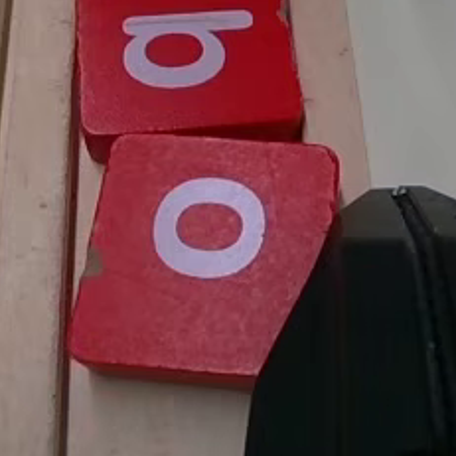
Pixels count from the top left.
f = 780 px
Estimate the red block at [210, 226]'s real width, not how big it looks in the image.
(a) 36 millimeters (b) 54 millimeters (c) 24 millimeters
(c) 24 millimeters
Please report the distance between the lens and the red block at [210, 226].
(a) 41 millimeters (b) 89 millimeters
(b) 89 millimeters
